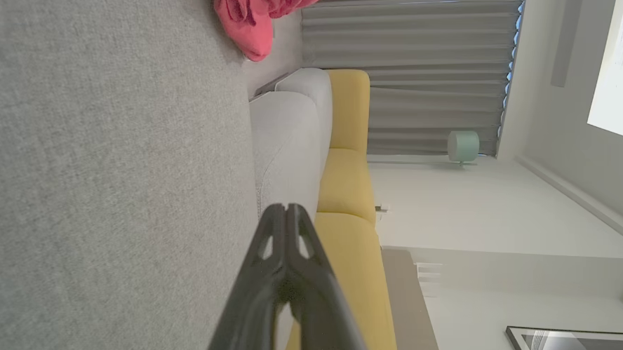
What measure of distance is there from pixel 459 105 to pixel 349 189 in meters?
2.244

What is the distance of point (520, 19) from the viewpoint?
327.3 cm

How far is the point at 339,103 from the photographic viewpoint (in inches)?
112.15

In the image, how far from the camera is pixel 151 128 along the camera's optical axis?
0.180 m

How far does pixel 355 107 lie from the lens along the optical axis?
286.9 cm

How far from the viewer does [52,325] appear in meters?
0.117

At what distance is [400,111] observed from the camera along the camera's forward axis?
3.769 metres

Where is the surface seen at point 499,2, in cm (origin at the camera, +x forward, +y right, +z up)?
(337.0, 177.5, 162.7)

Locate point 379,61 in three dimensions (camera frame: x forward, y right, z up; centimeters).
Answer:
(361.1, 70.0, 116.0)

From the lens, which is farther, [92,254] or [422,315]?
[422,315]

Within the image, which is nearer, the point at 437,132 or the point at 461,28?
the point at 461,28

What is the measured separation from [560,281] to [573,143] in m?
1.469

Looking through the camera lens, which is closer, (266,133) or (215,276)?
(215,276)

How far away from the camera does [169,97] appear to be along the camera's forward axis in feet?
0.651

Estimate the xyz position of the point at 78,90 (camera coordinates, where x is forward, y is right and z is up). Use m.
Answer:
(0.130, -0.093, 0.034)

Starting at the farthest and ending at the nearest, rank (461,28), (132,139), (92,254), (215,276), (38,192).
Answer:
1. (461,28)
2. (215,276)
3. (132,139)
4. (92,254)
5. (38,192)

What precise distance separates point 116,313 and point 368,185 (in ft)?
7.064

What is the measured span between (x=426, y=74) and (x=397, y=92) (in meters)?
0.322

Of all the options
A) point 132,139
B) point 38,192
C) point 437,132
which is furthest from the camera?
point 437,132

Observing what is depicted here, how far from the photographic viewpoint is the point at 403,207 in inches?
102.35

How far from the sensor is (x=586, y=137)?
2.776 meters

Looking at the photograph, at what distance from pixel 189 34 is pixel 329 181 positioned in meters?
1.953

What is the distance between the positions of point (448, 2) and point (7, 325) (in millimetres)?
3959
